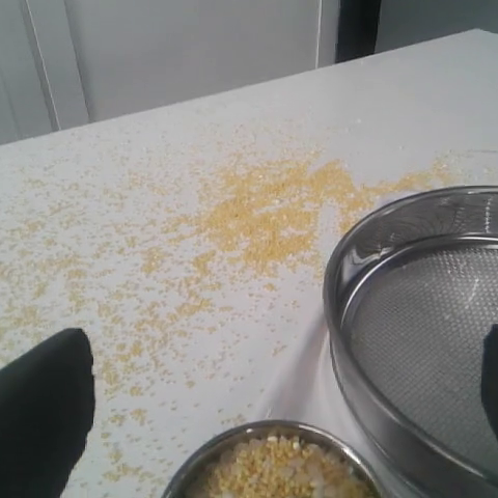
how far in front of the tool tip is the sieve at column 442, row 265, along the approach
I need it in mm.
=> 202 mm.
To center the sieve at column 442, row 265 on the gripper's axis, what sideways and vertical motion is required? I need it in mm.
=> Right by 103 mm, down by 69 mm.
